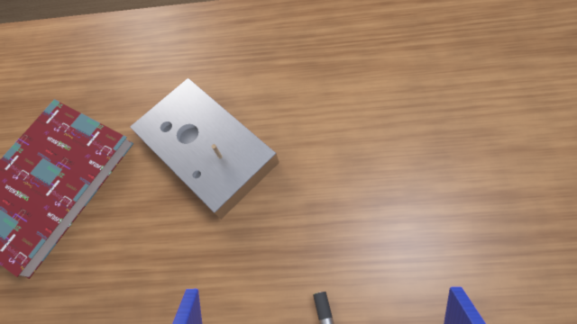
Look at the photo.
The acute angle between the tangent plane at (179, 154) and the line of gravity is 90°.
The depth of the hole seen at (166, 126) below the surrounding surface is 0.009 m.
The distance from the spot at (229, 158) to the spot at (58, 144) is 0.235 m.
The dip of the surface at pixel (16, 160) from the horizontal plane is 0°.
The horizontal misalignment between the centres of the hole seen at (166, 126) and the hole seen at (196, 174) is 0.081 m.
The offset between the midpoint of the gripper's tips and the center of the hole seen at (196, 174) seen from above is 0.215 m.
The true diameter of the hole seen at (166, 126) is 0.016 m.
